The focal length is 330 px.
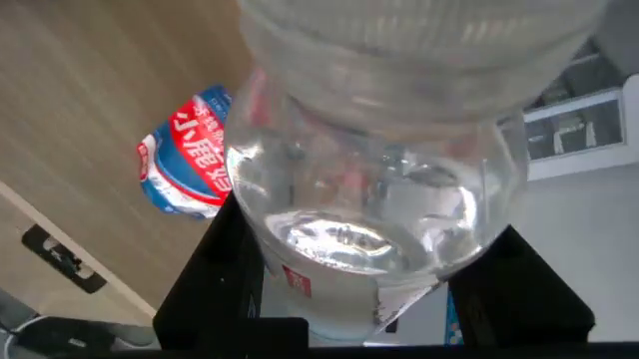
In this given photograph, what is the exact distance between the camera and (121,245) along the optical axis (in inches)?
12.83

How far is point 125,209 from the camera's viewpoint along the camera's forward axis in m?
0.33

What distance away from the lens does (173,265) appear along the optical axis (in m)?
0.35
